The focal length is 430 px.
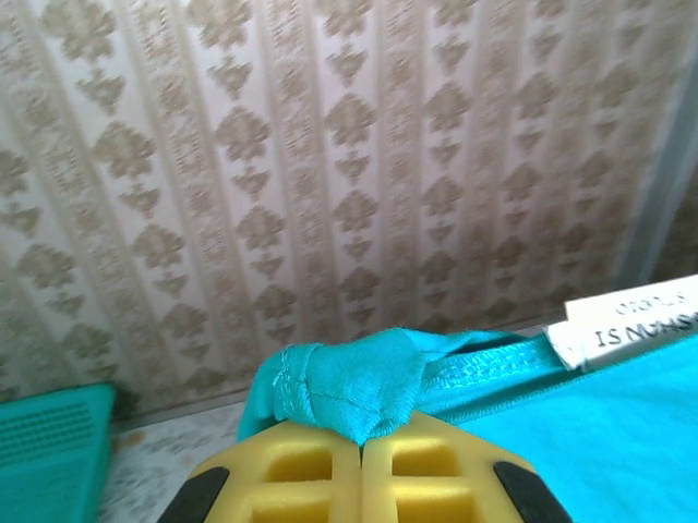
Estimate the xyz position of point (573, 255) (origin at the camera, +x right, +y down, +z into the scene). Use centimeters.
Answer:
(42.5, -1.3, 81.4)

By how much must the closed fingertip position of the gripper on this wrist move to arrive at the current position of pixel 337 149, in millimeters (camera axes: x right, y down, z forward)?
(-23, -188, 486)

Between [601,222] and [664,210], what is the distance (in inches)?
4.25

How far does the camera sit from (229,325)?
0.68m

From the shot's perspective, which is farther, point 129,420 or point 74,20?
point 129,420

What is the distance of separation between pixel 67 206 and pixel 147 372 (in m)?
0.30

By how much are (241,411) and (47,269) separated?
35.5 centimetres

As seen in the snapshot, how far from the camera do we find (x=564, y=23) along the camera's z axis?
0.57 m

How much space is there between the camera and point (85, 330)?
0.62m

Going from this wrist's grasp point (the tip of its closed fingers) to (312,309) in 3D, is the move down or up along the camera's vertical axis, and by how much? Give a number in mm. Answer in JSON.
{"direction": "down", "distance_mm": 45}

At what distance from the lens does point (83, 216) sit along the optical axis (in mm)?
534

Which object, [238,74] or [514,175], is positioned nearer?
[238,74]

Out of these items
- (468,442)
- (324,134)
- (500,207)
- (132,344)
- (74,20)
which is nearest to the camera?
(468,442)

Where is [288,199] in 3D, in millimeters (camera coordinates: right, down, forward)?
(-90, -88, 599)

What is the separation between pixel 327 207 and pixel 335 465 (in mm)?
568

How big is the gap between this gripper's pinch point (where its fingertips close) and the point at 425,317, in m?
0.71

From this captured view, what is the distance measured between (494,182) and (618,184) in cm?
26.0

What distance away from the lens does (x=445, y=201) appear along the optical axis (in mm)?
669

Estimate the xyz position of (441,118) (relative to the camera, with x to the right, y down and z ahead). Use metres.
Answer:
(0.124, -0.203, 0.596)

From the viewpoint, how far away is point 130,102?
483 millimetres

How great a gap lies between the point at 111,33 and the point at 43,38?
6.5 cm

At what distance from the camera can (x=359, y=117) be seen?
564 mm

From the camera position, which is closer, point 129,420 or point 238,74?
point 238,74

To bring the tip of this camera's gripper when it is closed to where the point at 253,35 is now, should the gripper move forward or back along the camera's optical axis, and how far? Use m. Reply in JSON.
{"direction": "forward", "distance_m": 0.388}

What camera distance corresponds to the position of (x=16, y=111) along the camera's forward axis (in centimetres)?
45.8

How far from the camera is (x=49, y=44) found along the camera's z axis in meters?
0.44

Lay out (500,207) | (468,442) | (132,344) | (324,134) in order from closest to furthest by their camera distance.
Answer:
(468,442)
(324,134)
(132,344)
(500,207)
